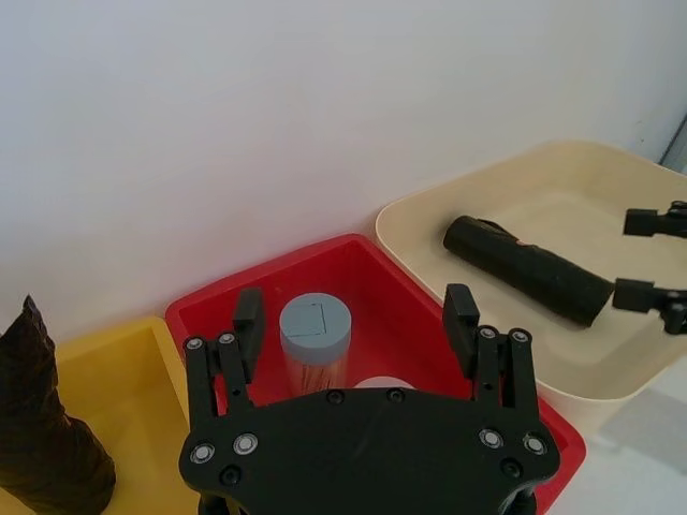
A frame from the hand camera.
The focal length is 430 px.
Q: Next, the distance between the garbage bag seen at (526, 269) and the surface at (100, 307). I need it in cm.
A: ~37.4 centimetres
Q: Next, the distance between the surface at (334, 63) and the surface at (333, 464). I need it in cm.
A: ~27.8 centimetres
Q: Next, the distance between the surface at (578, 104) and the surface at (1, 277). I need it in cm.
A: ~58.5 centimetres
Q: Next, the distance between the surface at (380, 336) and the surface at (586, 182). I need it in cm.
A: ~36.6 centimetres
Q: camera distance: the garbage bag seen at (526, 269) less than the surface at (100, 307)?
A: no
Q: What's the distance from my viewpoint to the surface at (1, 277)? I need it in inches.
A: ~10.2 inches
